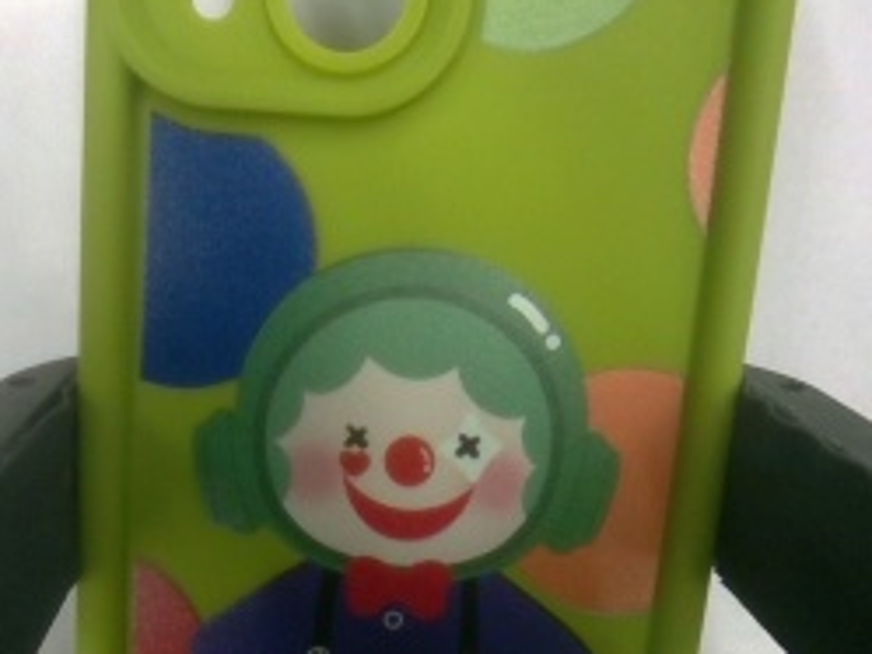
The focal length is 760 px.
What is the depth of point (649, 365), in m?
0.082
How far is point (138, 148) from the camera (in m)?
0.077
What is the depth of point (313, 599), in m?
0.085
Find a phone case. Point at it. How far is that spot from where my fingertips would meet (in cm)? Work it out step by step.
Where the fingertips would meet: pixel (384, 386), depth ≈ 11.2 cm
Phone case: pixel (425, 208), depth ≈ 7.9 cm
Ahead = object depth - fingertip depth = 7.9 - 11.2 = -3.3 cm
Right of the fingertips ≈ 0.2 cm
Down from the fingertips ≈ -2.0 cm
Straight-line distance = √(ahead² + right² + down²) = √((-3.3)² + 0.2² + (-2.0)²) = 3.9 cm
